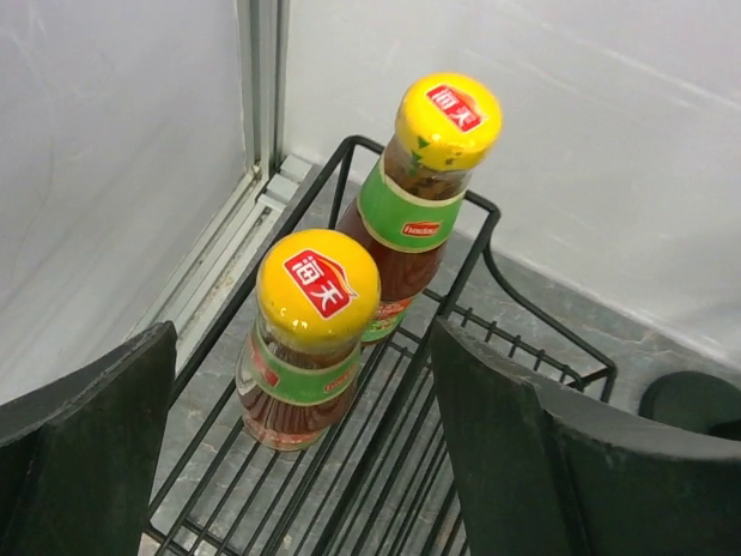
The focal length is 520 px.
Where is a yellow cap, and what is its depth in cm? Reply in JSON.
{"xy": [449, 119], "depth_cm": 16.3}
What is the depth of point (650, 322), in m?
0.500
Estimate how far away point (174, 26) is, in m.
0.334
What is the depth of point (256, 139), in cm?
52.9
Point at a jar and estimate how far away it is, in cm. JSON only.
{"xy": [399, 217], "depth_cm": 19.7}
